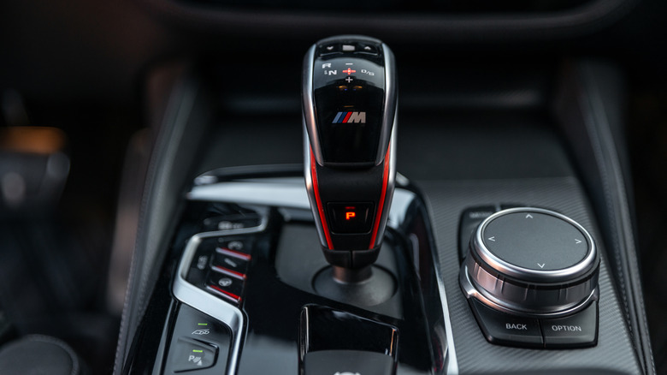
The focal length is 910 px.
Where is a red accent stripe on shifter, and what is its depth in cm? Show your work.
Position in the image: (381, 199)
Opposite edges: (371, 248), (390, 142)
Size in pixels = sqrt((390 - 371)^2 + (248 - 142)^2) = 108 px
Real size: about 4.8 cm
Depth = focal length * real size / size in pixels = 910 * 4.8 / 108 = 40.4 cm
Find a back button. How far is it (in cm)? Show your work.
Position in the image: (507, 327)
Opposite edges: (470, 305), (541, 342)
Size in pixels = sqrt((541 - 470)^2 + (342 - 305)^2) = 80 px
Real size: about 3.7 cm
Depth = focal length * real size / size in pixels = 910 * 3.7 / 80 = 42.1 cm
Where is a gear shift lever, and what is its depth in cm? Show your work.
Position in the image: (350, 148)
Opposite edges: (350, 35), (351, 282)
Size in pixels = sqrt((351 - 350)^2 + (282 - 35)^2) = 247 px
Real size: about 10.9 cm
Depth = focal length * real size / size in pixels = 910 * 10.9 / 247 = 40.2 cm
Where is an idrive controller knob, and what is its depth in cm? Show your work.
Position in the image: (532, 263)
Opposite edges: (465, 259), (597, 270)
Size in pixels = sqrt((597 - 465)^2 + (270 - 259)^2) = 132 px
Real size: about 6.0 cm
Depth = focal length * real size / size in pixels = 910 * 6.0 / 132 = 41.4 cm
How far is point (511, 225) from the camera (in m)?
0.431
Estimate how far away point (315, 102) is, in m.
0.407
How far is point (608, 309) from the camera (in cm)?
43.5
